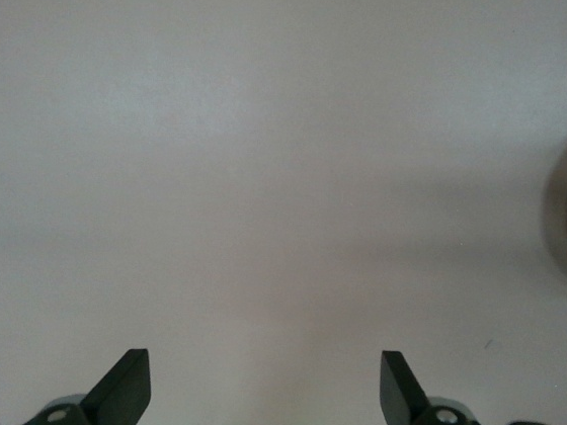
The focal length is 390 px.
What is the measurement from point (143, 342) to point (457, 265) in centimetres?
53.0

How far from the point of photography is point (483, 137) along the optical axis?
567 mm

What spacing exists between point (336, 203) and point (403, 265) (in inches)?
5.68

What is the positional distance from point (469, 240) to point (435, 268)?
0.066 m

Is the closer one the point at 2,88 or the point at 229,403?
the point at 2,88

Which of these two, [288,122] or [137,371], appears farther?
[288,122]

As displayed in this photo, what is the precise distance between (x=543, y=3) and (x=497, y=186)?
25.1cm

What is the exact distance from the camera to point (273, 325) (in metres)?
0.640

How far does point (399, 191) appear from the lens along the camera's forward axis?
23.15 inches

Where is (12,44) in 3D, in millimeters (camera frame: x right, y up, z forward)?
(-396, 246, 585)

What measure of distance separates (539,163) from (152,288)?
2.057 ft

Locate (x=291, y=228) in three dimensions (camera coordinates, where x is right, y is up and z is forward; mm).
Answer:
(12, -24, 607)

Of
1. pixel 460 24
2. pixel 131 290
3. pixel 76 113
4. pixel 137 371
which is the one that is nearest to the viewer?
pixel 137 371

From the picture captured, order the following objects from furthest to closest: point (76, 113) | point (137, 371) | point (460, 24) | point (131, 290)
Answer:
point (131, 290) > point (76, 113) > point (460, 24) > point (137, 371)

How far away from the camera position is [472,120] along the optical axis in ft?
1.852

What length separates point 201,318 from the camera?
64.5 cm

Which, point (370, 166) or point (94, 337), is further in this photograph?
point (94, 337)

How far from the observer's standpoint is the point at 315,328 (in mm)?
636

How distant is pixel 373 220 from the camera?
0.598 metres

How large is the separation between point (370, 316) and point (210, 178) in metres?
0.335

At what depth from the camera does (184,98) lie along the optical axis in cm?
58.3

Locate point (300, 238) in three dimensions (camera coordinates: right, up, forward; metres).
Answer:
(0.026, -0.040, 0.610)

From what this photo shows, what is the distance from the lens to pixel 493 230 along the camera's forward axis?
590 millimetres
